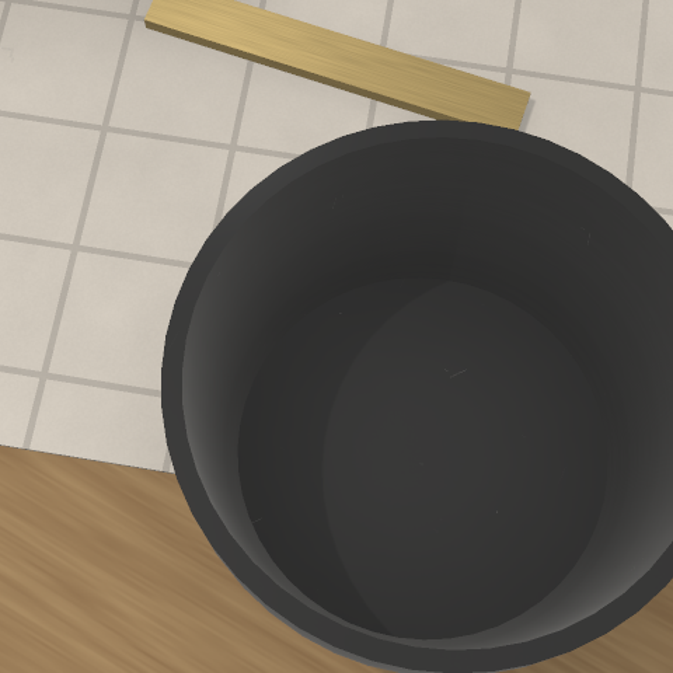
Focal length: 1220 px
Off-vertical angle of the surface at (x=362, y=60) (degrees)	90°
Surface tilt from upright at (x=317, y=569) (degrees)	90°
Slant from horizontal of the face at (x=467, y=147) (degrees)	90°
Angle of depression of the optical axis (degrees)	71°
